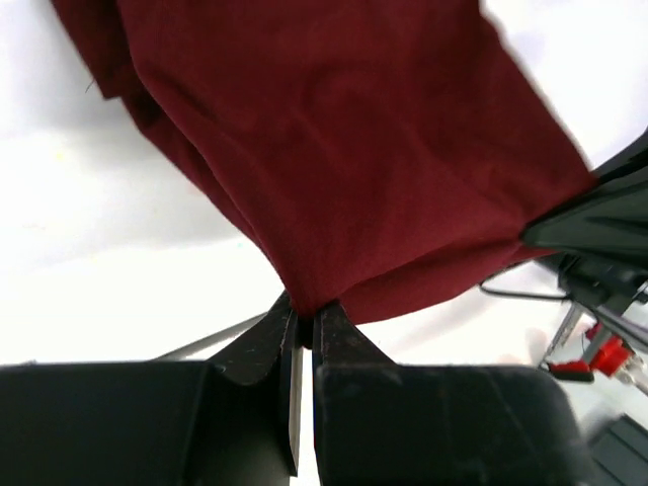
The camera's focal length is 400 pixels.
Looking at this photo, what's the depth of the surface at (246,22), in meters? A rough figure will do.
About 0.18 meters.

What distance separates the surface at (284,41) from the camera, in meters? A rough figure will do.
About 0.19 meters.

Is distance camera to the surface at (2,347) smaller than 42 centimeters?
Yes.

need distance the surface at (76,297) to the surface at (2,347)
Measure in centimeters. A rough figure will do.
About 5 centimeters.

